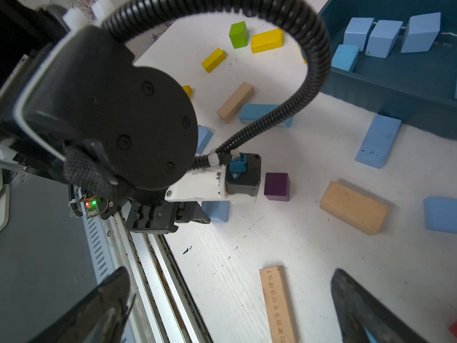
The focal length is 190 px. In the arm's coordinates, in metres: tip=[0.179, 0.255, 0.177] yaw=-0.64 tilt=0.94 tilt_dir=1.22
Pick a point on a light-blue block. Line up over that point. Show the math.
Light-blue block: pixel (447, 217)
Spot straight below the gripper: (278, 270)
Error right in the picture ≈ 0.170 m
Error up in the picture ≈ 0.048 m
Picture right, in the arm's axes = (cos(yaw), sin(yaw)) = (cos(-0.64), sin(-0.64)) = (0.802, -0.597)
Picture up, in the arm's axes = (-sin(yaw), cos(yaw)) = (0.597, 0.802)
Move = error right × picture right + error up × picture up = 0.170 × (0.802, -0.597) + 0.048 × (0.597, 0.802) = (0.165, -0.063) m
Target = tip + move = (0.179, 0.255) + (0.165, -0.063) = (0.344, 0.192) m
Length of the move = √(0.165² + (-0.063)²) = 0.177 m
Already lined up (within 0.02 m)? 0.177 ≥ 0.02, so no
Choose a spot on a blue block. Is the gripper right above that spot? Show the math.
Blue block: pixel (375, 148)
Spot straight below the gripper: (278, 270)
Error right in the picture ≈ 0.128 m
Error up in the picture ≈ 0.129 m
Picture right, in the arm's axes = (cos(yaw), sin(yaw)) = (cos(-0.64), sin(-0.64)) = (0.802, -0.597)
Picture up, in the arm's axes = (-sin(yaw), cos(yaw)) = (0.597, 0.802)
Move = error right × picture right + error up × picture up = 0.128 × (0.802, -0.597) + 0.129 × (0.597, 0.802) = (0.180, 0.027) m
Target = tip + move = (0.179, 0.255) + (0.180, 0.027) = (0.359, 0.282) m
Length of the move = √(0.180² + 0.027²) = 0.182 m
Lined up (within 0.02 m)? 0.182 ≥ 0.02, so no
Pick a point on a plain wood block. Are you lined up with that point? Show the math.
Plain wood block: pixel (360, 211)
Spot straight below the gripper: (278, 270)
Error right in the picture ≈ 0.093 m
Error up in the picture ≈ 0.056 m
Picture right, in the arm's axes = (cos(yaw), sin(yaw)) = (cos(-0.64), sin(-0.64)) = (0.802, -0.597)
Picture up, in the arm's axes = (-sin(yaw), cos(yaw)) = (0.597, 0.802)
Move = error right × picture right + error up × picture up = 0.093 × (0.802, -0.597) + 0.056 × (0.597, 0.802) = (0.108, -0.011) m
Target = tip + move = (0.179, 0.255) + (0.108, -0.011) = (0.287, 0.244) m
Length of the move = √(0.108² + (-0.011)²) = 0.109 m
Lined up (within 0.02 m)? 0.109 ≥ 0.02, so no
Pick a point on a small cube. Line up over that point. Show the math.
Small cube: pixel (278, 181)
Spot straight below the gripper: (278, 270)
Error right in the picture ≈ 0.011 m
Error up in the picture ≈ 0.098 m
Picture right, in the arm's axes = (cos(yaw), sin(yaw)) = (cos(-0.64), sin(-0.64)) = (0.802, -0.597)
Picture up, in the arm's axes = (-sin(yaw), cos(yaw)) = (0.597, 0.802)
Move = error right × picture right + error up × picture up = 0.011 × (0.802, -0.597) + 0.098 × (0.597, 0.802) = (0.067, 0.072) m
Target = tip + move = (0.179, 0.255) + (0.067, 0.072) = (0.246, 0.327) m
Length of the move = √(0.067² + 0.072²) = 0.098 m
Already lined up (within 0.02 m)? 0.098 ≥ 0.02, so no
